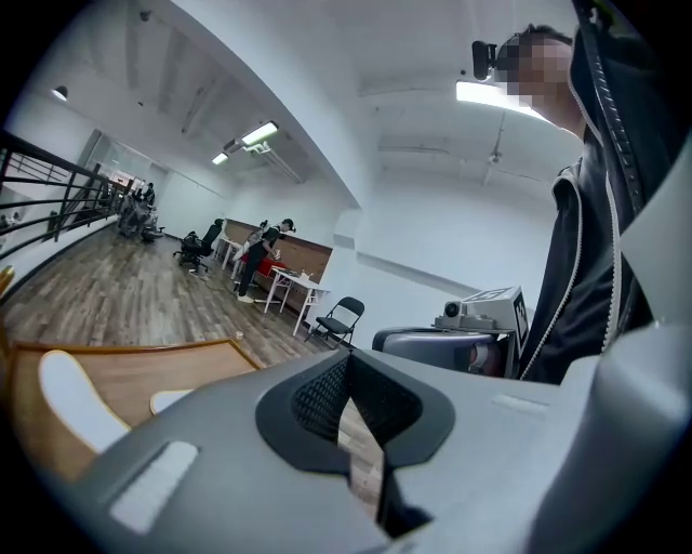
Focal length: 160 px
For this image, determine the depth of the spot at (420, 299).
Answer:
About 210 centimetres from the camera.
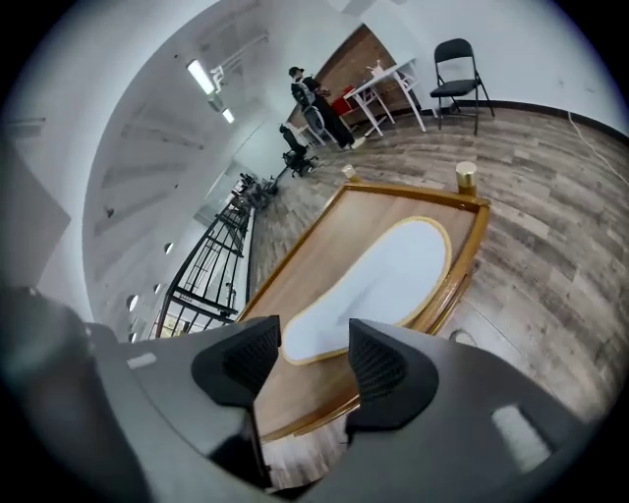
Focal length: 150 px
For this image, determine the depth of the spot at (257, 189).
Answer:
About 415 centimetres from the camera.
